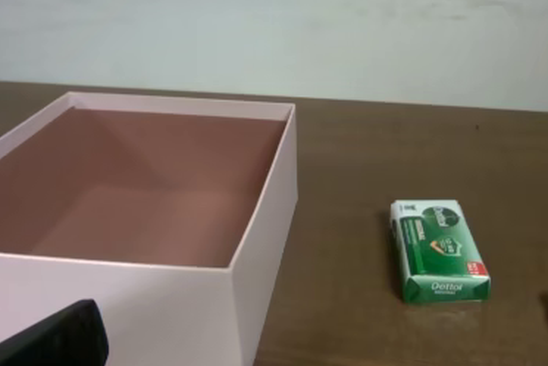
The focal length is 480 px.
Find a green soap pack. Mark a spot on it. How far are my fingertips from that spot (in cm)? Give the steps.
Where the fingertips would meet: at (332, 326), depth ≈ 9.5 cm
Green soap pack: at (444, 269), depth ≈ 31.5 cm
Ahead = object depth - fingertip depth = 31.5 - 9.5 = 22.0 cm
Right of the fingertips ≈ 7.3 cm
Down from the fingertips ≈ 4.4 cm
Total distance = √(ahead² + right² + down²) = √(22.0² + 7.3² + 4.4²) = 23.6 cm
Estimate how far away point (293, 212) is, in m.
0.403
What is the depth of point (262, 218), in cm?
27.6
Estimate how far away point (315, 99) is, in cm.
63.4
